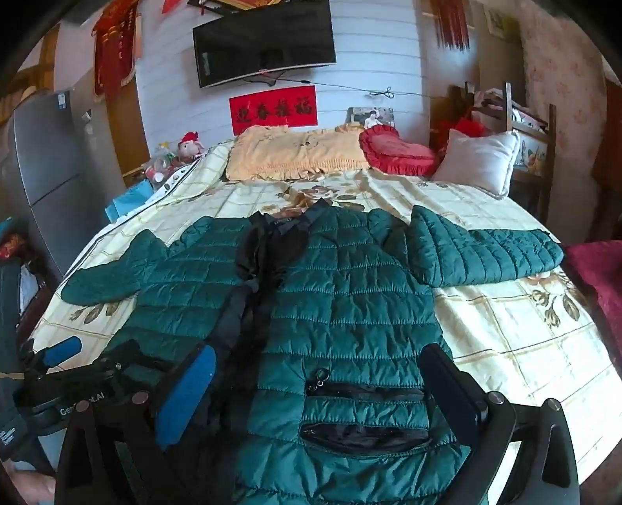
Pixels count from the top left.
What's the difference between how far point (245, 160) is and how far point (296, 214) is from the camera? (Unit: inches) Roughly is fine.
19 inches

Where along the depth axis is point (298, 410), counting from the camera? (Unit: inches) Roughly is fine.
7 inches

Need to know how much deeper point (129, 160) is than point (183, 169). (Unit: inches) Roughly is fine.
9 inches

